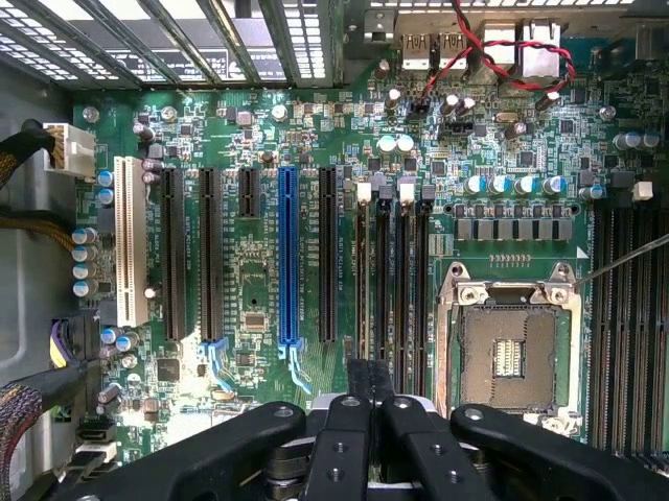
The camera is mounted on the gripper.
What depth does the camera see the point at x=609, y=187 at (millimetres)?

Approx. 212 millimeters.

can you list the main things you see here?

there's a green circuit board with slots, a cpu socket, capacitors, bundled cables, a red and black wire, and a black gripper.

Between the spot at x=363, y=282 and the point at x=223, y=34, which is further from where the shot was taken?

The spot at x=363, y=282.

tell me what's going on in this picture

a black robot gripper is over a green computer motherboard inside a metal case, with its expansion slots and cpu socket in view.

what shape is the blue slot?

it's a long, thin rectangle.

